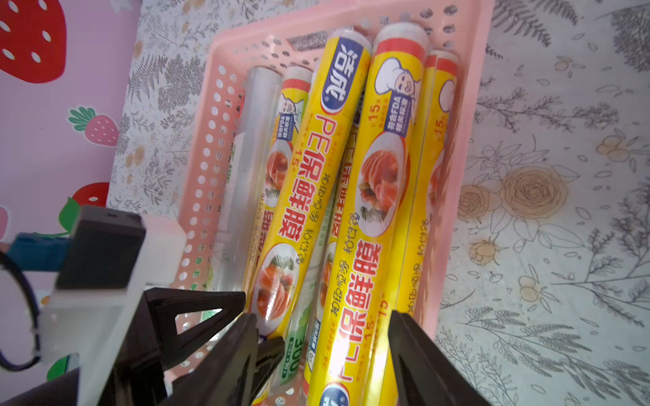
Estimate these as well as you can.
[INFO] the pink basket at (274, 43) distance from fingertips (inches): 9.3
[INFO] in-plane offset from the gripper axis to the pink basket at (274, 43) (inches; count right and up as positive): -1.9, 4.6
